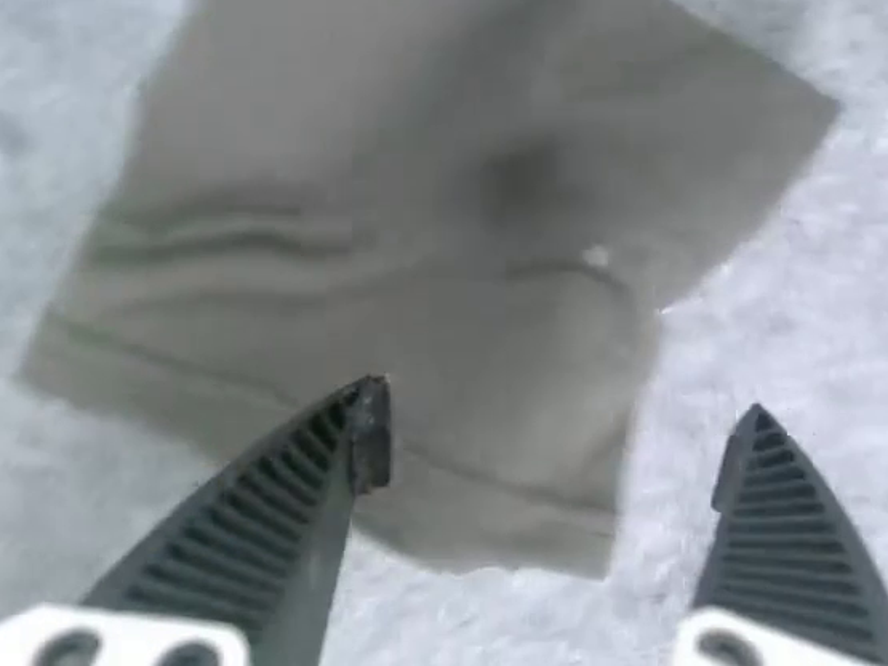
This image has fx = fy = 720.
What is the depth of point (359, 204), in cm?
21.1
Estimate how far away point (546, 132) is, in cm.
21.3
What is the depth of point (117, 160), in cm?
20.4
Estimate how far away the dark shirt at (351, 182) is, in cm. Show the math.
True span ≈ 16.8 cm
Opposite edges: (142, 89), (658, 321)
Span in pixels = √((658 − 142)² + (321 − 89)²) = 566 px
Distance = focal length × true span ÷ span in pixels = 720 × 16.8 ÷ 566 = 21.4 cm
